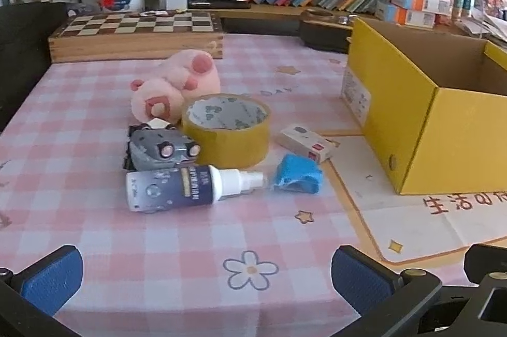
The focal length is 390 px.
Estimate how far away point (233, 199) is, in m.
0.336
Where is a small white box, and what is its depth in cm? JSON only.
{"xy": [301, 141], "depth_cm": 38.9}
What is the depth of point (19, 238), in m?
0.287
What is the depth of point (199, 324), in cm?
25.0
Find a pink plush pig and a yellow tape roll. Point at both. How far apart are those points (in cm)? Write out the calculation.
Pink plush pig: pixel (189, 75), depth ≈ 40.6 cm
Yellow tape roll: pixel (232, 141), depth ≈ 35.7 cm
Offset across the image ≈ 8.4 cm
Depth offset = 40.6 - 35.7 = 4.9 cm
Total distance = √(offset across the image² + depth offset²) = √(8.4² + 4.9²) = 9.7 cm
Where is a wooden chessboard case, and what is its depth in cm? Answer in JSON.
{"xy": [120, 36], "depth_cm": 57.3}
